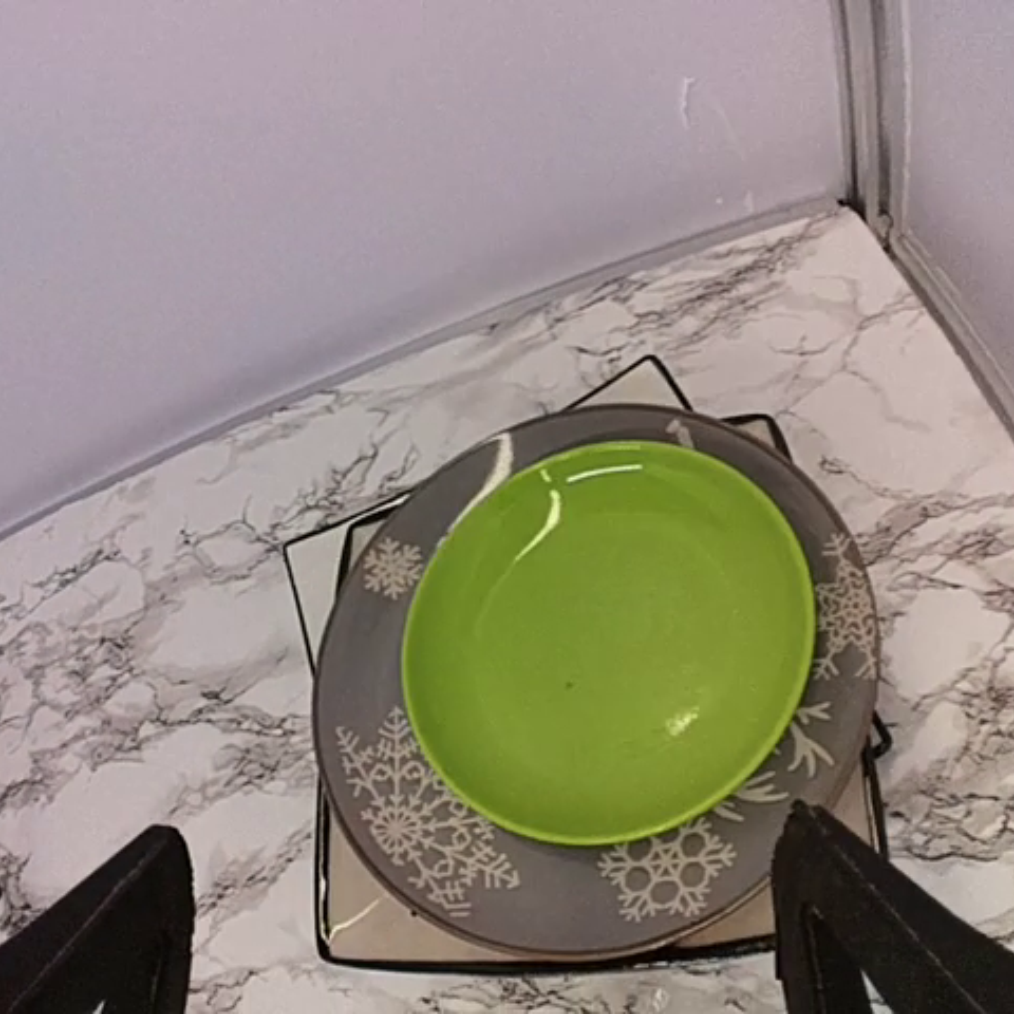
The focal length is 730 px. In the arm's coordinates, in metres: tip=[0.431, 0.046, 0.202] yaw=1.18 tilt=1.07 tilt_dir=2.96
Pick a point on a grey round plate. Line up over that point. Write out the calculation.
Grey round plate: pixel (499, 888)
Where the gripper would land: (633, 894)
Error right in the picture ≈ -0.046 m
Error up in the picture ≈ 0.006 m
Picture right, in the arm's axes = (cos(yaw), sin(yaw)) = (cos(1.18), sin(1.18)) = (0.381, 0.925)
Picture up, in the arm's axes = (-sin(yaw), cos(yaw)) = (-0.925, 0.381)
Move = error right × picture right + error up × picture up = -0.046 × (0.381, 0.925) + 0.006 × (-0.925, 0.381) = (-0.023, -0.040) m
Goal = tip + move = (0.431, 0.046) + (-0.023, -0.040) = (0.408, 0.006) m
Distance to move = √((-0.023)² + (-0.040)²) = 0.046 m
Lined up already (within 0.02 m)? 0.046 ≥ 0.02, so no
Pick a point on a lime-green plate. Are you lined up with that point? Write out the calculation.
Lime-green plate: pixel (611, 622)
Where the gripper would land: (633, 894)
Error right in the picture ≈ 0.000 m
Error up in the picture ≈ 0.096 m
Picture right, in the arm's axes = (cos(yaw), sin(yaw)) = (cos(1.18), sin(1.18)) = (0.381, 0.925)
Picture up, in the arm's axes = (-sin(yaw), cos(yaw)) = (-0.925, 0.381)
Move = error right × picture right + error up × picture up = 0.000 × (0.381, 0.925) + 0.096 × (-0.925, 0.381) = (-0.089, 0.037) m
Goal = tip + move = (0.431, 0.046) + (-0.089, 0.037) = (0.342, 0.083) m
Distance to move = √((-0.089)² + 0.037²) = 0.096 m
Lined up (within 0.02 m)? 0.096 ≥ 0.02, so no
